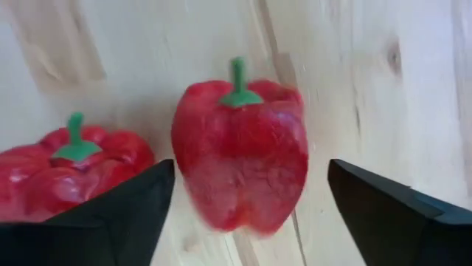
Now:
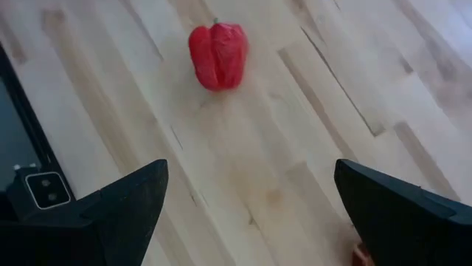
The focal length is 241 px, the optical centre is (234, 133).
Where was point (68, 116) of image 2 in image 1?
out of view
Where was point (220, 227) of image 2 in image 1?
out of view
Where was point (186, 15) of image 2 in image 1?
[41, 47]
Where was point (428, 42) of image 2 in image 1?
out of view
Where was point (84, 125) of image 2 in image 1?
out of view
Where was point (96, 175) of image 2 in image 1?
out of view
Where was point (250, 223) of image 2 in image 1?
out of view
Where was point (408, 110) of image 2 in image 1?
out of view
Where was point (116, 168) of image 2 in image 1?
out of view
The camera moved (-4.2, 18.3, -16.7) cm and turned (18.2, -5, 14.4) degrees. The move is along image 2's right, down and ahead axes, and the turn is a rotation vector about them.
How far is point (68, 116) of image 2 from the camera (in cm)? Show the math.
In image 1: out of view, so can't triangulate
Estimated depth ≈ 31.8 cm
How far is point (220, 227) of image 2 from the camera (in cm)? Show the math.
In image 1: out of view, so can't triangulate
Estimated depth ≈ 29.1 cm
